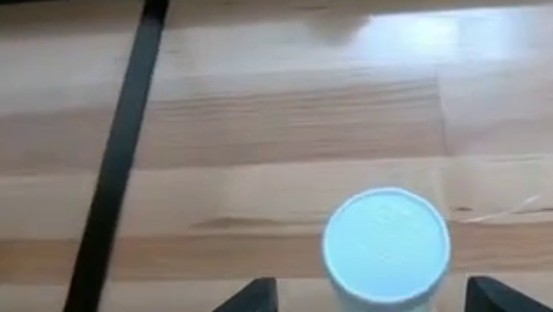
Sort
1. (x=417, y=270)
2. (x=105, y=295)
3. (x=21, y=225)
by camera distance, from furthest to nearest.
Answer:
(x=21, y=225) > (x=105, y=295) > (x=417, y=270)

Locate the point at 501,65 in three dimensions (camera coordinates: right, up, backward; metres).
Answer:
(0.088, 0.035, -0.216)

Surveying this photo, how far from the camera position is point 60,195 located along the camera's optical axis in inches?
8.49

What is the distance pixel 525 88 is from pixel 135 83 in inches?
6.08

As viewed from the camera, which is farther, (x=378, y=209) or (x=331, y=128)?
(x=331, y=128)

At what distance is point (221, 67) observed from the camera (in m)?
0.240

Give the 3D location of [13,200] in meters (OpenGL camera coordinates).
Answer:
(-0.097, -0.017, -0.219)

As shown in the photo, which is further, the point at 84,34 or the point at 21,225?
the point at 84,34

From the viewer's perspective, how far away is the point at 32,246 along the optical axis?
205 mm

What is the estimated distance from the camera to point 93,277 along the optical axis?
19.3 cm

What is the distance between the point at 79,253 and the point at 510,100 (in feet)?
0.537

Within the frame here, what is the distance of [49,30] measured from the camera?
0.890 ft

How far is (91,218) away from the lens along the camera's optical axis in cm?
20.7

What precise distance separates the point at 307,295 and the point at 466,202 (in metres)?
0.062

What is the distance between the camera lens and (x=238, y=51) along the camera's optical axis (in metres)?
0.243

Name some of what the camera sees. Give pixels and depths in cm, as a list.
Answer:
- teal bottle [385, 276]: 11.1 cm

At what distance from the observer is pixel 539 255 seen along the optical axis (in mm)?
170

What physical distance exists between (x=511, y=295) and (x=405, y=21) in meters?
0.167
